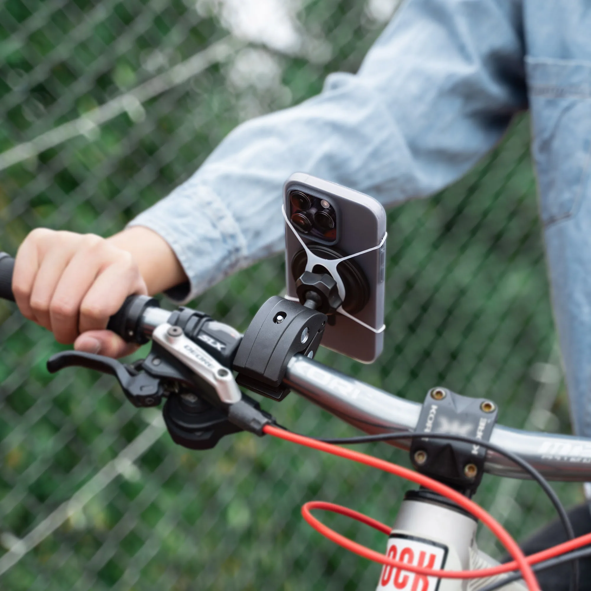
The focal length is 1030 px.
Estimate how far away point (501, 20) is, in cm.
106.4
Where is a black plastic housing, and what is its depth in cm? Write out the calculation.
Pixel: (276, 344)
Edge pixels: (247, 386), (302, 306)
Size in pixels = sqrt((302 - 247)**2 + (386 - 306)**2) = 97 px
Real size ~ 6.9 cm
Distance = focal length * real size / size in pixels = 1030 * 6.9 / 97 = 73.3 cm
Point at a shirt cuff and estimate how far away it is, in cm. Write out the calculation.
Pixel: (196, 237)
Edge pixels: (174, 189), (218, 280)
Size in pixels = sqrt((218 - 174)**2 + (280 - 189)**2) = 101 px
Real size ~ 9.3 cm
Distance = focal length * real size / size in pixels = 1030 * 9.3 / 101 = 94.8 cm
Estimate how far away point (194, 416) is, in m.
0.774
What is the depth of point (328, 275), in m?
0.754
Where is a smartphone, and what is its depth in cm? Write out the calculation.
Pixel: (334, 240)
Edge pixels: (315, 178), (371, 360)
Size in pixels = sqrt((371 - 315)**2 + (360 - 178)**2) = 190 px
Real size ~ 13.8 cm
Distance = focal length * real size / size in pixels = 1030 * 13.8 / 190 = 74.8 cm
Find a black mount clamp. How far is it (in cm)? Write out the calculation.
Pixel: (450, 451)
Edge pixels: (450, 485), (456, 393)
Size in pixels = sqrt((456 - 450)**2 + (485 - 393)**2) = 92 px
Real size ~ 6.4 cm
Distance = focal length * real size / size in pixels = 1030 * 6.4 / 92 = 71.7 cm
